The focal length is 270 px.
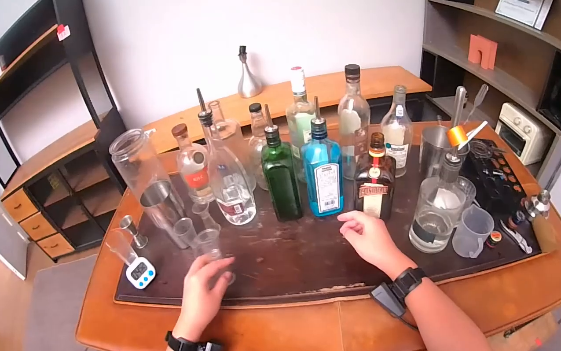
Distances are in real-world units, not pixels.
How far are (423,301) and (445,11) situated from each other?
181.3 cm

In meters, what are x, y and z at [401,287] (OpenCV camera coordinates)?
(0.200, 0.187, 0.393)

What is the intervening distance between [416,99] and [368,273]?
1419 mm

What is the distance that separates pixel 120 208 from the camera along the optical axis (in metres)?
0.79

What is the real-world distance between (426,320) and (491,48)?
158.2cm

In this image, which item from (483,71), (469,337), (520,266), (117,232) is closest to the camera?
(469,337)

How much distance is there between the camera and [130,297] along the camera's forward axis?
53.7 cm

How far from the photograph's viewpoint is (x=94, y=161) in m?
1.25

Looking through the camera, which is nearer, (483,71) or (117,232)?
(117,232)

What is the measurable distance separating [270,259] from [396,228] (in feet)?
0.95

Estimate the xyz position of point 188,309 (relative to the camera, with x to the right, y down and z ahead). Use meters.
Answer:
(-0.162, 0.218, 0.396)

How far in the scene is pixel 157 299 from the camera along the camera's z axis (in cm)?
54.5

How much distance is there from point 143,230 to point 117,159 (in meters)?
0.25

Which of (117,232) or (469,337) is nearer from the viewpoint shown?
(469,337)

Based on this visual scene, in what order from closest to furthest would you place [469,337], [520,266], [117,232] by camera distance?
1. [469,337]
2. [520,266]
3. [117,232]

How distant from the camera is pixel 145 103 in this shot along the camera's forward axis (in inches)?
66.20

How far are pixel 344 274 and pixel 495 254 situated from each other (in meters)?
0.35

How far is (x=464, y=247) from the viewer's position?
18.38 inches

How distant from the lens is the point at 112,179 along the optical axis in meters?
1.36

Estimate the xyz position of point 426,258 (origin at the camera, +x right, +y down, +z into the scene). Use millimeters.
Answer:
(299, 169, 484)

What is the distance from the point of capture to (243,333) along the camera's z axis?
0.44 metres

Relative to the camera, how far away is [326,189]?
1.872ft
